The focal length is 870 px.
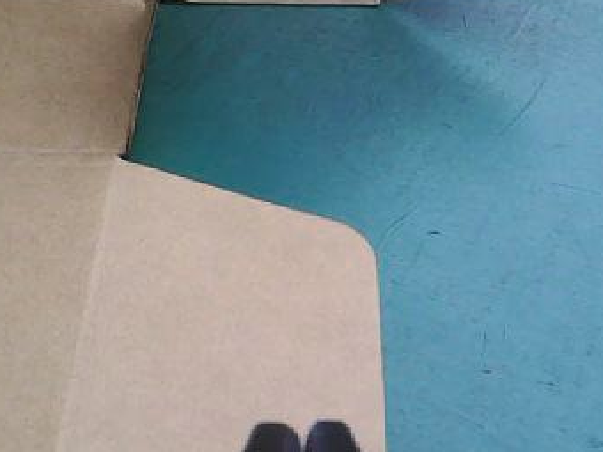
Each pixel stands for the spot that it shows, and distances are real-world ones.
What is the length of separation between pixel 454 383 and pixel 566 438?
0.121 feet

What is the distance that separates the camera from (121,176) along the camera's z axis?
0.327 metres

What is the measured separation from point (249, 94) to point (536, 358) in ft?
0.516

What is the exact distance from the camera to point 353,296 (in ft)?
0.979

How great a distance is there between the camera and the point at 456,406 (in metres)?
0.275

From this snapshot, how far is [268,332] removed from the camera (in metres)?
0.286

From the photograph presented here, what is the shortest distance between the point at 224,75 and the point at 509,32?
12.9 cm

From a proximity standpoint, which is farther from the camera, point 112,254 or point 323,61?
point 323,61

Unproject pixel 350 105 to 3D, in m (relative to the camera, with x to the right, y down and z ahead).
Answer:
(0.020, -0.049, 0.360)

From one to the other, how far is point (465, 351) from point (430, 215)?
0.059 meters

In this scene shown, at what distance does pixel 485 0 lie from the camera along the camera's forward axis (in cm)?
40.6

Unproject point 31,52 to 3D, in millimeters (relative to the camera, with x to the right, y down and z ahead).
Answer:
(-114, -73, 371)

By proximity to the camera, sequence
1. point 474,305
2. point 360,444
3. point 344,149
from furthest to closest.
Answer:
point 344,149
point 474,305
point 360,444

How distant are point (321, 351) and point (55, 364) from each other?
0.277 ft

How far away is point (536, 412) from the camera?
27.4 centimetres

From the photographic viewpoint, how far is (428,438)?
26.7cm

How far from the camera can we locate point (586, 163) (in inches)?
13.52

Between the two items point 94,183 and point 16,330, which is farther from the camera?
point 94,183

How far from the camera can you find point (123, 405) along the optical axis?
0.868 feet

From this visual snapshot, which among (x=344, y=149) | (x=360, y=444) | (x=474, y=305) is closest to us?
(x=360, y=444)

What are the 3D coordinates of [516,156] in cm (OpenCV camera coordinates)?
(8.4, -2.7, 34.4)

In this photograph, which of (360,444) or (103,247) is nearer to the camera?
(360,444)

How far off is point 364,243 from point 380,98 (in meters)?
0.078
